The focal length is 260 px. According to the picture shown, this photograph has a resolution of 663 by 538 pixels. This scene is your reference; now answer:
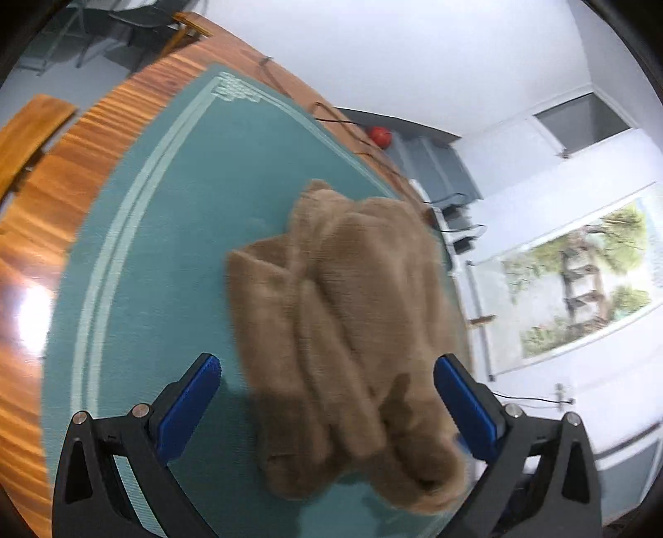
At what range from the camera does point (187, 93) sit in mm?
205

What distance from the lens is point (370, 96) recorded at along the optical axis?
60.45 inches

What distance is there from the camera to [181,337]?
14.7 cm

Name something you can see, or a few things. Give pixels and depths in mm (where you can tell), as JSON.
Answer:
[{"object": "wooden table", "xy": [54, 198]}, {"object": "brown garment", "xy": [343, 323], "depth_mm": 152}]

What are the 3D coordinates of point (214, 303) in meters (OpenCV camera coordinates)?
(-0.081, 0.017, 0.174)

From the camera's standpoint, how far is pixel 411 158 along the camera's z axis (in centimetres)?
181.7

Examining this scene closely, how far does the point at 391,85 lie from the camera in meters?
1.436

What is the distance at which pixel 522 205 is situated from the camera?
128.6cm

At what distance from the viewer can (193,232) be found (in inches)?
7.00

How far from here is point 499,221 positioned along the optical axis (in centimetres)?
141.4

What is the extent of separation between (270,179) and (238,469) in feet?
0.907

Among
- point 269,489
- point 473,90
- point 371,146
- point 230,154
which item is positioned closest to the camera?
point 269,489

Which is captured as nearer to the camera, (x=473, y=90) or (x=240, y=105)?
(x=240, y=105)

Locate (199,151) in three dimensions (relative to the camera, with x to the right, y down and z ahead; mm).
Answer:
(-122, -126, 201)

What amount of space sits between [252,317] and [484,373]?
1.558 metres

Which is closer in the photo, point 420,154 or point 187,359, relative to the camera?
point 187,359

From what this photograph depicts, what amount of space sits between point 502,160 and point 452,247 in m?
1.522

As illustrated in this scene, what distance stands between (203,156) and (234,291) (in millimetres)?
140
